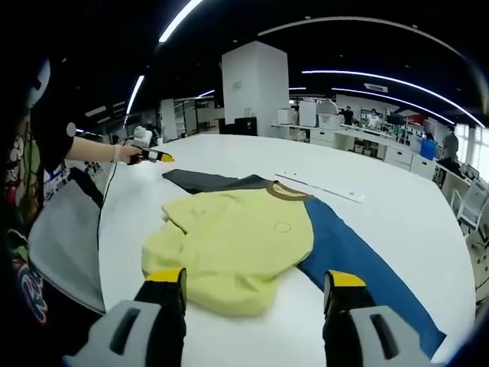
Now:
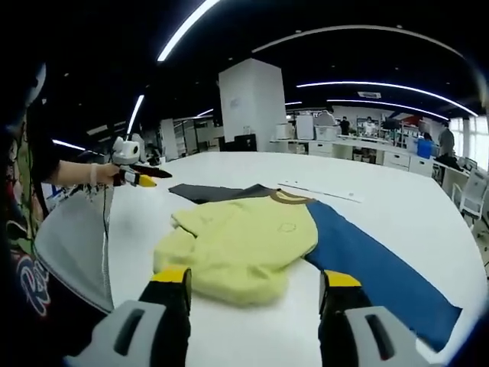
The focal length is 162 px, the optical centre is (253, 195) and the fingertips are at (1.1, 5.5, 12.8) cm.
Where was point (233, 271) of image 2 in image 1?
[221, 279]
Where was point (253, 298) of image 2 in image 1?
[241, 311]
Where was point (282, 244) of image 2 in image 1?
[275, 248]
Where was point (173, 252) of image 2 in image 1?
[162, 252]
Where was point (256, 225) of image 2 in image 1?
[249, 223]
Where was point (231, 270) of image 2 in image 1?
[219, 277]
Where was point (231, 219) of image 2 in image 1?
[224, 213]
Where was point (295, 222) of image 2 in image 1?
[290, 222]
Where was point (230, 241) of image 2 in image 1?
[220, 241]
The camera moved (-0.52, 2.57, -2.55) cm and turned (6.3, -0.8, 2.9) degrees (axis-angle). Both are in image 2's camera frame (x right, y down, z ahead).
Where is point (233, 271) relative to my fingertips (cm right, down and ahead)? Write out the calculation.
Match in image 1: (221, 279)
Lens distortion: too large to triangulate
Depth ≈ 19.3 cm
Right of the camera ≈ -2.6 cm
Down from the camera ≈ 9.9 cm
Offset = (right, down, depth) - fingertips = (-2.6, 9.9, 19.3) - (1.1, 5.5, 12.8) = (-3.7, 4.4, 6.5) cm
Between the fingers? no
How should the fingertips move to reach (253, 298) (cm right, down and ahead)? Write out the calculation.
Match in image 1: (241, 311)
Lens distortion: too large to triangulate
Depth ≈ 16.0 cm
Right of the camera ≈ 0.0 cm
Down from the camera ≈ 11.9 cm
Offset = (right, down, depth) - fingertips = (0.0, 11.9, 16.0) - (1.1, 5.5, 12.8) = (-1.1, 6.4, 3.2) cm
Between the fingers? no
